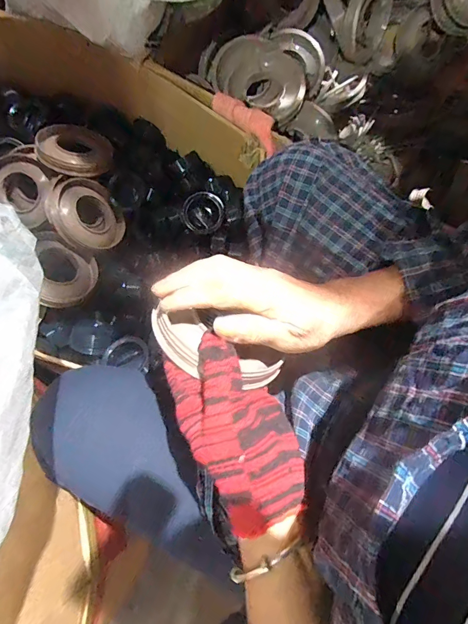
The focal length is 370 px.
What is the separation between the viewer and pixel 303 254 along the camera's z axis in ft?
1.500

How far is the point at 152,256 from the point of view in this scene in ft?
2.124

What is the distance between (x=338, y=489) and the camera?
0.795 feet

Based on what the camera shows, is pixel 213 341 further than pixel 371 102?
No

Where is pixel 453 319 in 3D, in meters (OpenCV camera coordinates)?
(0.138, 0.005, 0.234)

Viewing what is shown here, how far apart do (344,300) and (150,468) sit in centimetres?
22.9

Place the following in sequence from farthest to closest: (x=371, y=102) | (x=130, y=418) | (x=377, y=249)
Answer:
1. (x=371, y=102)
2. (x=377, y=249)
3. (x=130, y=418)

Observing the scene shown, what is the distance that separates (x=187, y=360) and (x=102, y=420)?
0.119m

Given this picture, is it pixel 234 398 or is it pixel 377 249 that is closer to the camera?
pixel 234 398

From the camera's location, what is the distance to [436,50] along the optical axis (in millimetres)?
717

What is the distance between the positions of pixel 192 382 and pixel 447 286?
219 mm

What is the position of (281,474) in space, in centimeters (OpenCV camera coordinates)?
(3.3, 11.3, 26.0)

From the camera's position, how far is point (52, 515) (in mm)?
366

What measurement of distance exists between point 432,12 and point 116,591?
1.205m

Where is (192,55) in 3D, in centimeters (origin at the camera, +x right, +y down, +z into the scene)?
(-7.7, -47.8, 69.7)

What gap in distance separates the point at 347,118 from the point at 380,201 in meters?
0.426

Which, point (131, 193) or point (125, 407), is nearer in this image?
point (125, 407)

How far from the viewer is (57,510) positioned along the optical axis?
374 millimetres

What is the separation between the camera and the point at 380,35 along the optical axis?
699 millimetres

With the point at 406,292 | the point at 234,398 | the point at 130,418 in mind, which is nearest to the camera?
the point at 234,398

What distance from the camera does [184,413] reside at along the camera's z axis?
28.3cm

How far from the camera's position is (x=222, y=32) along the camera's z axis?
26.62 inches

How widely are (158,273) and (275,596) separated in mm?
484
